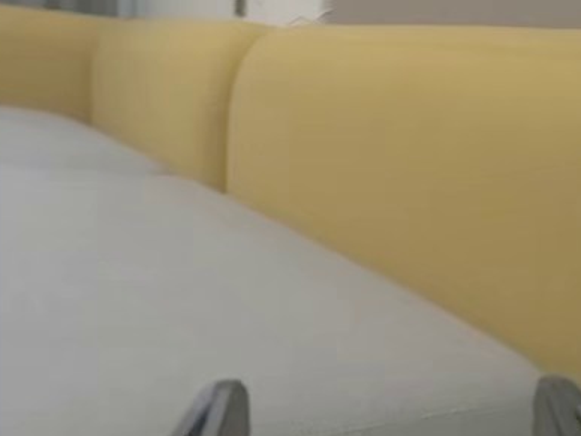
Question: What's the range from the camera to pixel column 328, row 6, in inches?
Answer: The camera is 71.9 in from pixel column 328, row 6.

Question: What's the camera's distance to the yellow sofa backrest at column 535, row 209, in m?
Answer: Estimated at 0.790 m.

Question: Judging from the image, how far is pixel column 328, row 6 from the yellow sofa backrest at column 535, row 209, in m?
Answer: I get 1.153 m.

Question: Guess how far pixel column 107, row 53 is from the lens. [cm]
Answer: Close to 248.6 cm.

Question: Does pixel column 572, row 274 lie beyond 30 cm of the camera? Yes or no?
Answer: yes

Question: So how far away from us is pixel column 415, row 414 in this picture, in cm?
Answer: The depth is 59.6 cm.

